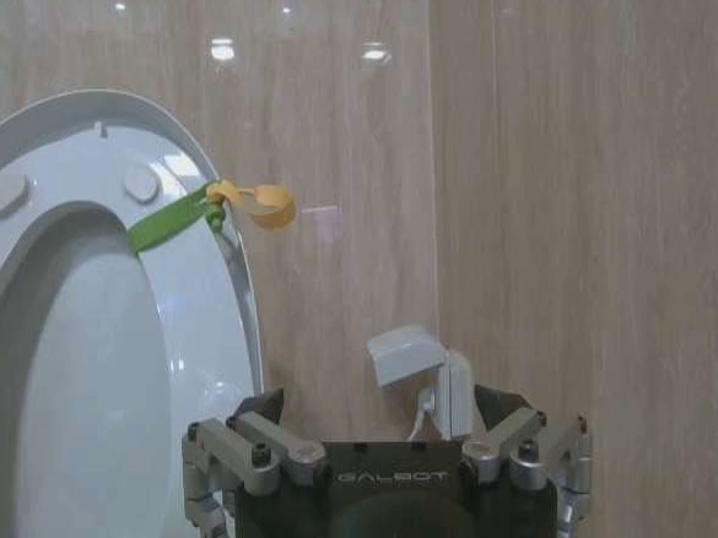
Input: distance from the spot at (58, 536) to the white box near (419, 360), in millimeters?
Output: 491
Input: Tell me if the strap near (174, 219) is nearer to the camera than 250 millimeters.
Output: No.
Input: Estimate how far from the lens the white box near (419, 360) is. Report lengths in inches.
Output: 25.8
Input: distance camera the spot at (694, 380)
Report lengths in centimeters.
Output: 27.5
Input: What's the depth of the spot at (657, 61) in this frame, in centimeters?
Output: 30.2
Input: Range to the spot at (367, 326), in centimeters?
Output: 77.4
